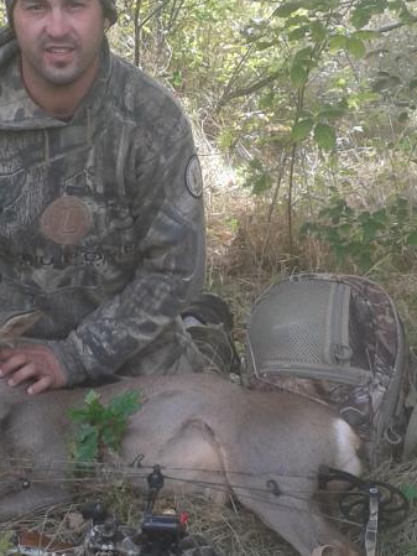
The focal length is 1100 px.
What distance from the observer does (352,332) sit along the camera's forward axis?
4045mm

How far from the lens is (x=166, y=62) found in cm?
777

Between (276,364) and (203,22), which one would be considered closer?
(276,364)

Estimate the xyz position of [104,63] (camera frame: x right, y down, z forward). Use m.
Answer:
(-0.36, -0.75, 3.81)

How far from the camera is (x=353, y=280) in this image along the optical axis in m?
4.33

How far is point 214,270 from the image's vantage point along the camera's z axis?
5947mm

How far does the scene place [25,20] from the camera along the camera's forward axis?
3.63m

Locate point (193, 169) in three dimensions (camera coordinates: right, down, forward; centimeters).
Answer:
(-5, -39, 393)

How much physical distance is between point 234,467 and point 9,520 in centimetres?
74

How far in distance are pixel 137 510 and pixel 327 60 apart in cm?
539

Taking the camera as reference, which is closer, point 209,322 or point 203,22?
point 209,322

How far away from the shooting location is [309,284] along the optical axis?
4.30 m

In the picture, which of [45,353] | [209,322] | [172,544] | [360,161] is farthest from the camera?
[360,161]

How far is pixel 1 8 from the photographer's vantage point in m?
6.70

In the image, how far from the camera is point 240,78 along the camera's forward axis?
319 inches

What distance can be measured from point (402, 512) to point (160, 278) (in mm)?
1119

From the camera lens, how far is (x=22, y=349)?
12.3 ft

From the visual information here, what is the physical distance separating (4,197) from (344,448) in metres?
1.44

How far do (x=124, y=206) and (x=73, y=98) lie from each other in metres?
0.42

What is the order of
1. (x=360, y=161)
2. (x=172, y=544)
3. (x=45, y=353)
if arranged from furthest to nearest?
(x=360, y=161), (x=45, y=353), (x=172, y=544)

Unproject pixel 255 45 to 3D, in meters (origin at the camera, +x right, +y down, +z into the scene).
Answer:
(0.22, -1.09, 5.15)

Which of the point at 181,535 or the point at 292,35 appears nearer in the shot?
the point at 181,535

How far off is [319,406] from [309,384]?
1.01ft
